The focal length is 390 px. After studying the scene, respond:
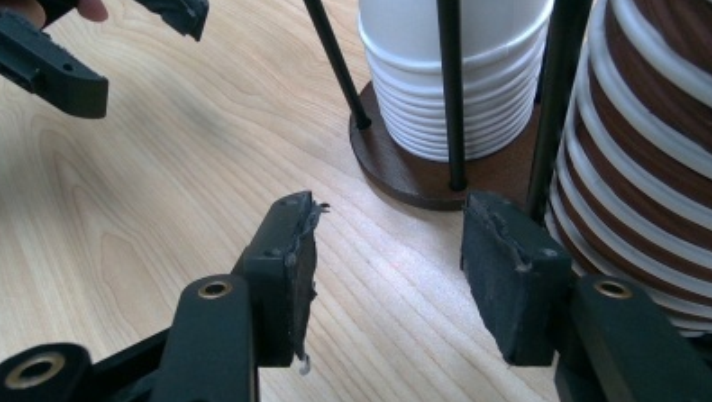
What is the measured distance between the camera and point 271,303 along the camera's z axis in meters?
0.072

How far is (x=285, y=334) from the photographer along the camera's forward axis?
0.074 meters

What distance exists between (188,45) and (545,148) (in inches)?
12.23

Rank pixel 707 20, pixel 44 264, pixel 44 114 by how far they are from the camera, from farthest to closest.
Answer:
1. pixel 44 114
2. pixel 44 264
3. pixel 707 20

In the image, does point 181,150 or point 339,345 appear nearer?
point 339,345

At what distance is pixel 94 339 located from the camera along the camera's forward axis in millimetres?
202

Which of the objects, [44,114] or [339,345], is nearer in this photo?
[339,345]

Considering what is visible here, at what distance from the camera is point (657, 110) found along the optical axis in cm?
7.4

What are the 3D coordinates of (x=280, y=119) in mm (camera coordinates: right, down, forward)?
(-48, -52, 251)

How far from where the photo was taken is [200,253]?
0.213 m

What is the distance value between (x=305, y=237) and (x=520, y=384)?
0.112 meters

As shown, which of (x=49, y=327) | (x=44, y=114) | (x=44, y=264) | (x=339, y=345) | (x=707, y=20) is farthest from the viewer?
(x=44, y=114)

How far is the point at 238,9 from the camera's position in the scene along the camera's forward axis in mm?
335

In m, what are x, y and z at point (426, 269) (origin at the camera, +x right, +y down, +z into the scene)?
(0.032, 0.031, 0.177)

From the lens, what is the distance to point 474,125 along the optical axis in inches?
6.48

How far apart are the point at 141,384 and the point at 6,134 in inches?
15.01

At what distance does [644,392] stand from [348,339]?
0.437ft

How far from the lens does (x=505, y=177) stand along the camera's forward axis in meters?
0.177

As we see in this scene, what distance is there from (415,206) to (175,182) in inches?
6.01

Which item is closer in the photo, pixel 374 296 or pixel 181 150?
pixel 374 296

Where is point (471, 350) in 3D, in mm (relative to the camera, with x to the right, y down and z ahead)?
(46, 59, 155)

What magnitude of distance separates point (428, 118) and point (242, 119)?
5.64 inches

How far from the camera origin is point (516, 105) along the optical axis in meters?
0.164
